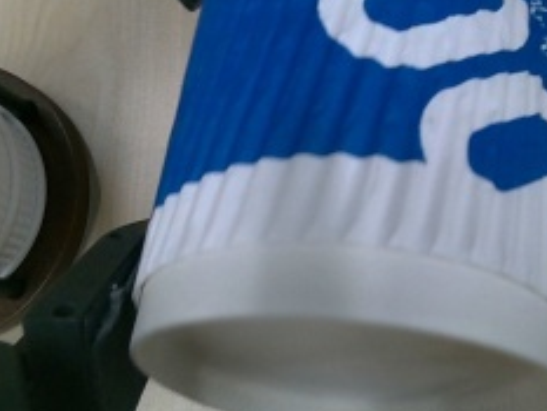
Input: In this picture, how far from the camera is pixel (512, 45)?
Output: 57 millimeters
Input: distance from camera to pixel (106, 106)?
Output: 203 millimeters
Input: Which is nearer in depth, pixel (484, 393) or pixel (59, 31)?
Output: Pixel (484, 393)
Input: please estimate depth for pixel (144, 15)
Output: 209 millimeters
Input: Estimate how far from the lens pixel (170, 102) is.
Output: 201 millimeters
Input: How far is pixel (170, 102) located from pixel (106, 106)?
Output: 25 millimeters
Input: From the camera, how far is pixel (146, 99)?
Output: 202 millimeters
